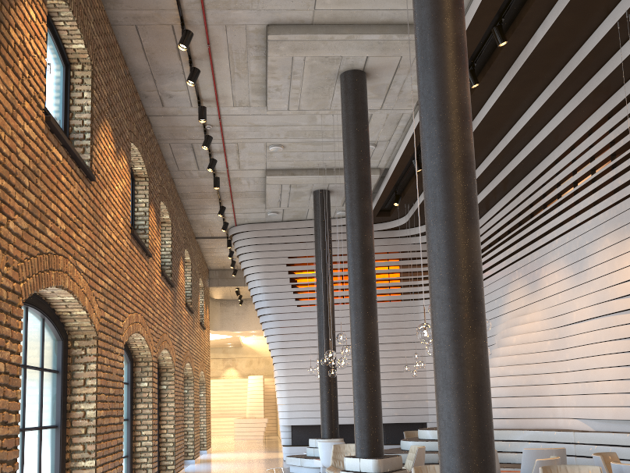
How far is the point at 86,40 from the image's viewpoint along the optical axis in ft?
24.5

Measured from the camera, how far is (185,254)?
57.1 feet

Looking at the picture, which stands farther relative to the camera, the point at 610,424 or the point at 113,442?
the point at 610,424

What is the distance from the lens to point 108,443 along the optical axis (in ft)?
25.1

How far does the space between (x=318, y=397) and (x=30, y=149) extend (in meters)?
12.9

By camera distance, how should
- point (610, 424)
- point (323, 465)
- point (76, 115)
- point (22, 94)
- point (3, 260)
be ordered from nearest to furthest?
point (3, 260) → point (22, 94) → point (76, 115) → point (610, 424) → point (323, 465)

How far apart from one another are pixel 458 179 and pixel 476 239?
0.44 meters

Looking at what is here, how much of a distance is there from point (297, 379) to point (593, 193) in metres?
9.62

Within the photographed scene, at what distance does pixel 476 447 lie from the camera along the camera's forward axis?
4431 millimetres

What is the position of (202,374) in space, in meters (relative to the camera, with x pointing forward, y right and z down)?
(20.72, -3.46, 4.21)

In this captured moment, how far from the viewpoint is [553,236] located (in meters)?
11.3

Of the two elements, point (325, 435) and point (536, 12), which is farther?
point (325, 435)

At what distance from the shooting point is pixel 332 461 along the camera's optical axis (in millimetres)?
10723

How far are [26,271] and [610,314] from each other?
7744 mm

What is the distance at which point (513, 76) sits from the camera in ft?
32.1

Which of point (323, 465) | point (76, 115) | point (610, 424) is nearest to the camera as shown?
point (76, 115)

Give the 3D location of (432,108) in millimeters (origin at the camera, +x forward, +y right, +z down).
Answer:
(5041, 834, -900)

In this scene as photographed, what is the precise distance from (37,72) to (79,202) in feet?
5.06

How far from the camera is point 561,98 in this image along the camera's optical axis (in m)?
10.1

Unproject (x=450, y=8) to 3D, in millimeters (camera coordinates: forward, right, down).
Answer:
(5184, 973, -1629)

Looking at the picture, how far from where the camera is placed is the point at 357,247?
9.28 m

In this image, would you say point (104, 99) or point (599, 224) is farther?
point (599, 224)

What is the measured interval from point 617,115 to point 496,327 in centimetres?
550
